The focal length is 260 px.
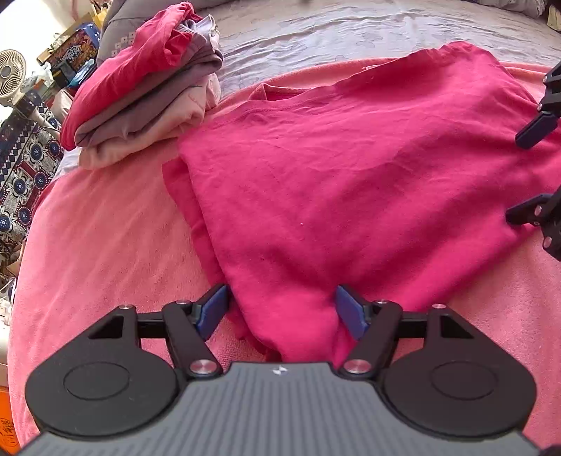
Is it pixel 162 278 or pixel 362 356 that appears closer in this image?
pixel 362 356

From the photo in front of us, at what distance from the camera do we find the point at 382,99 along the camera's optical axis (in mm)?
229

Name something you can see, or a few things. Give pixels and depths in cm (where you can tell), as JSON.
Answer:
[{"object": "patterned rug", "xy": [21, 175]}, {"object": "pink blanket", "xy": [105, 246], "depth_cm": 22.5}, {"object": "crimson garment", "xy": [351, 182], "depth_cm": 17.3}, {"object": "fan", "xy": [12, 74]}, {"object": "grey sheet", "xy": [316, 35], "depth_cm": 33.8}]

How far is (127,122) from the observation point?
0.756 ft

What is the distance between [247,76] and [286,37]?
132 mm

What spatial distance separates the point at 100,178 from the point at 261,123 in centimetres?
22.2

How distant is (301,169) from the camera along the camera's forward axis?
0.19m

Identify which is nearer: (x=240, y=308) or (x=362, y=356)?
(x=362, y=356)

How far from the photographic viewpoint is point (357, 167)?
179mm

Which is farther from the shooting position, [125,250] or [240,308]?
[125,250]

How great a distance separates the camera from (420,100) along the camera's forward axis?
21.3 cm

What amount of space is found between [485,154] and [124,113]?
354 mm

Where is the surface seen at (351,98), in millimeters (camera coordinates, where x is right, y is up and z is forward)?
(71, 133, 239)

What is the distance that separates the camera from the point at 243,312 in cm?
14.3

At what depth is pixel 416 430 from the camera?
0.121ft

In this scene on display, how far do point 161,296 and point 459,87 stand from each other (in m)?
0.35

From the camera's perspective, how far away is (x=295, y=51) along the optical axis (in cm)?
32.1

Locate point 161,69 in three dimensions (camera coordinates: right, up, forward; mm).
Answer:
(-110, 145, 189)
